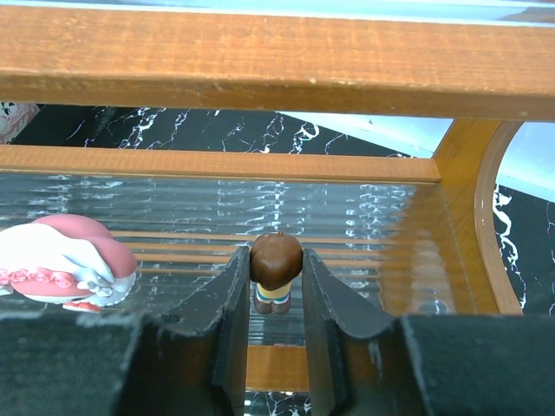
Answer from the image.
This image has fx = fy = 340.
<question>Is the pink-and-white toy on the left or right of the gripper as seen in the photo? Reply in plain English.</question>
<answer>It's left for the pink-and-white toy.</answer>
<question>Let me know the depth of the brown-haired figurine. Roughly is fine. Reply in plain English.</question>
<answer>The depth is 0.14 m.</answer>
